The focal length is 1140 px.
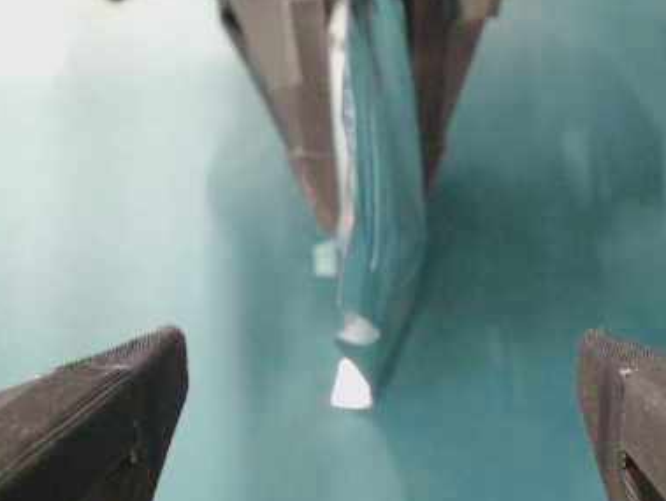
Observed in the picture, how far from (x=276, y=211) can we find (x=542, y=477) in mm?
128

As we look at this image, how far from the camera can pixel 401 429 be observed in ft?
1.222

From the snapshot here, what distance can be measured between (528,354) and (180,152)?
0.141m

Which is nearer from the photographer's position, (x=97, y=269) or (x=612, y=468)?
(x=612, y=468)

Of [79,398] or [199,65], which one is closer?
[79,398]

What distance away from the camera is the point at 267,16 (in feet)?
1.077

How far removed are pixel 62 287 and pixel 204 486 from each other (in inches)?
3.30

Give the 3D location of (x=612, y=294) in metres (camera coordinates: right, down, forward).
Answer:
(0.096, 0.015, 0.390)

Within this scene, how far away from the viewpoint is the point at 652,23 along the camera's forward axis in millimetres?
432

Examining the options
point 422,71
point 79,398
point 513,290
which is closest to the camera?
point 79,398

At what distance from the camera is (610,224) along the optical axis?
0.400 meters

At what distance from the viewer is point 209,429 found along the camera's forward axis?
14.63 inches

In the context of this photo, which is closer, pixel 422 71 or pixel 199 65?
pixel 422 71

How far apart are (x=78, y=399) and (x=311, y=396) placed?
25.8 centimetres

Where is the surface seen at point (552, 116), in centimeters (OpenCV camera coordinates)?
(8.0, -4.9, 41.6)

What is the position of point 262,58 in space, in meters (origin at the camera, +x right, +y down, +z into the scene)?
(-0.020, -0.054, 0.331)

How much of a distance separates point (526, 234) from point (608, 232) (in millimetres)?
29

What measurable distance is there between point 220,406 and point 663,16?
0.729 ft

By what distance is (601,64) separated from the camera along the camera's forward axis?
0.425m

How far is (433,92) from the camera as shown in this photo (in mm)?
341

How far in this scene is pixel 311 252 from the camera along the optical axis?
1.297 ft

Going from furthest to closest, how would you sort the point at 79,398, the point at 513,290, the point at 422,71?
the point at 513,290 → the point at 422,71 → the point at 79,398

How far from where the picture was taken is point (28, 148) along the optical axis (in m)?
0.409
